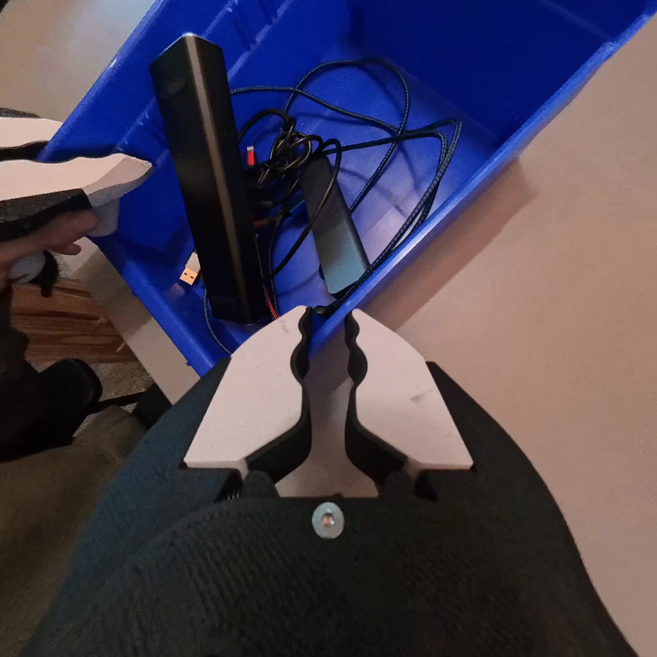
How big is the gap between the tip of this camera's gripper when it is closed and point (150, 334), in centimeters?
21.6

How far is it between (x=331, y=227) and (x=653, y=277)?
217 mm

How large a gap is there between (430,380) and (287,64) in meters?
0.278

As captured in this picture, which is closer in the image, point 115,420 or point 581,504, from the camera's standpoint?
point 581,504

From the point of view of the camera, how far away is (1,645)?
0.599 feet

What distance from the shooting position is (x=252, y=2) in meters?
0.184

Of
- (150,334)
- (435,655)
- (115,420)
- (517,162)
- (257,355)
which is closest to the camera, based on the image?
(435,655)

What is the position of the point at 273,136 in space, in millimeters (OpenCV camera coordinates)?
(-50, -173, 249)

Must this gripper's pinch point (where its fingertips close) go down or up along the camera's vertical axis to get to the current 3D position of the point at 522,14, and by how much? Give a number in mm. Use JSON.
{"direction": "up", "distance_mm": 157}

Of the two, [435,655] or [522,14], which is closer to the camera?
[435,655]

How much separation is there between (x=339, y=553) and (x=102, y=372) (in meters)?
1.433

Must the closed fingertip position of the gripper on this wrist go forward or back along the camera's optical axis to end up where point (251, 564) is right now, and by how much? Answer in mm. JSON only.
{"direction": "back", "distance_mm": 100}

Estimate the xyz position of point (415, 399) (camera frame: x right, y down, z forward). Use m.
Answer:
(0.025, 0.020, 0.079)

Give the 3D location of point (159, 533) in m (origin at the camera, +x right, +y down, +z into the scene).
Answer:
(-0.031, 0.038, 0.052)

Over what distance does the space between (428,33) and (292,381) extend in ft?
0.832

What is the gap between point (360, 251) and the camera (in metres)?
0.175

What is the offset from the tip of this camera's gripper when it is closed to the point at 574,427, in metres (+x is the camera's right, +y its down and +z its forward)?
(0.167, 0.075, 0.042)

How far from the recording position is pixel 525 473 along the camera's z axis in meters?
0.062

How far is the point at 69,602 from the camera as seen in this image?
4.4 cm

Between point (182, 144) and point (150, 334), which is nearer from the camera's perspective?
point (182, 144)

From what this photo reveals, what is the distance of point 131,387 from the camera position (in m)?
1.115

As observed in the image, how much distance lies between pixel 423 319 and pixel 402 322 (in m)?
0.016

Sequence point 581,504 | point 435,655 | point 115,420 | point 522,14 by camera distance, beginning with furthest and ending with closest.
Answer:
1. point 115,420
2. point 581,504
3. point 522,14
4. point 435,655

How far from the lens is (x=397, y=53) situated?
0.715 ft

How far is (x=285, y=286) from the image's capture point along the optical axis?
23.8 centimetres

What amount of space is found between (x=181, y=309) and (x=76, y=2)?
1.398 ft

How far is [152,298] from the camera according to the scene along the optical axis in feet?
0.692
